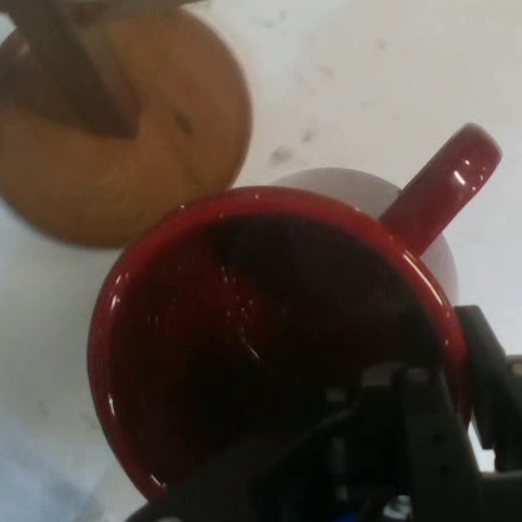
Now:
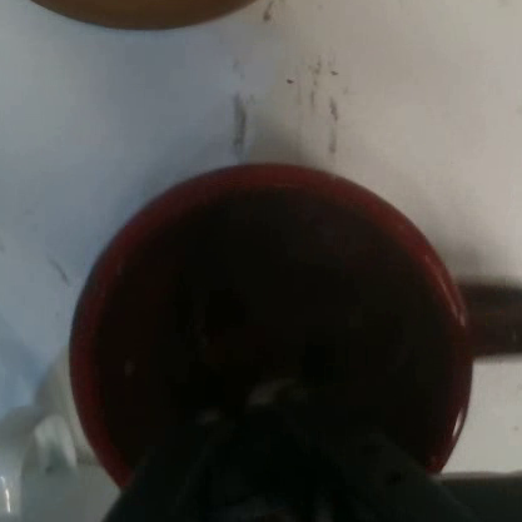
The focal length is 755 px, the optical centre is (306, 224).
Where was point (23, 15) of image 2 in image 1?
[53, 246]
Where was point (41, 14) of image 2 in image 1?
[66, 243]
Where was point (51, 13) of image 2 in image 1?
[73, 241]
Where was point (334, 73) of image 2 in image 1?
hidden
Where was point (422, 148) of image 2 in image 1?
hidden
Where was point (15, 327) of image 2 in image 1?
[64, 464]
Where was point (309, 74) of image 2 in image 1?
hidden
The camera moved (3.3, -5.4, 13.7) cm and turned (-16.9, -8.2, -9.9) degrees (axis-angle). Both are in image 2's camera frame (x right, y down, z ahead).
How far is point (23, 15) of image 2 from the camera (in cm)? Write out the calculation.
In image 1: (53, 246)
Lens distortion: small
Corrected for the turn = (53, 246) rotated by (16.9, 8.2, 9.9) degrees = (180, -13)
Parallax in x = 180 - 23 = 157 px
Pixels from centre = 180 - 306 = -126 px
Depth = (focal length · move right - pixels from centre · move ahead) / parallax = (755 · 3.3 - (-126) · 13.7) / 157 = (2491.5 - (-1726.2)) / 157 = 4217.7 / 157 = 26.9 cm
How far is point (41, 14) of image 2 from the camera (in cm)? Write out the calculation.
In image 1: (66, 243)
Lens distortion: small
Corrected for the turn = (66, 243) rotated by (16.9, 8.2, 9.9) degrees = (193, -14)
Parallax in x = 193 - 41 = 152 px
Pixels from centre = 193 - 306 = -113 px
Depth = (focal length · move right - pixels from centre · move ahead) / parallax = (755 · 3.3 - (-113) · 13.7) / 152 = (2491.5 - (-1548.1)) / 152 = 4039.6 / 152 = 26.6 cm
